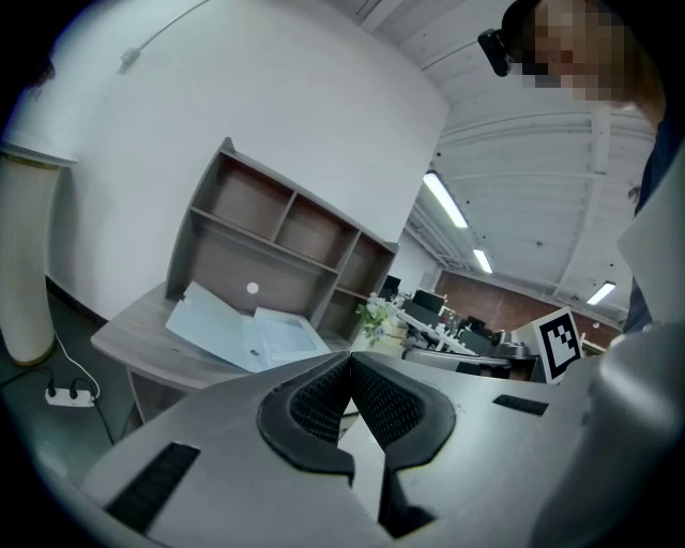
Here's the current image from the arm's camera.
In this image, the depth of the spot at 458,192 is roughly 2.056 metres.
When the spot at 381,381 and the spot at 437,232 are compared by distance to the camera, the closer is the spot at 381,381.
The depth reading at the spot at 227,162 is 0.447 metres.
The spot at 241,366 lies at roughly 0.350 metres from the camera.
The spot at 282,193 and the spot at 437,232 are 3.751 metres apart.
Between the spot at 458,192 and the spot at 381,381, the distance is 2.944 metres.
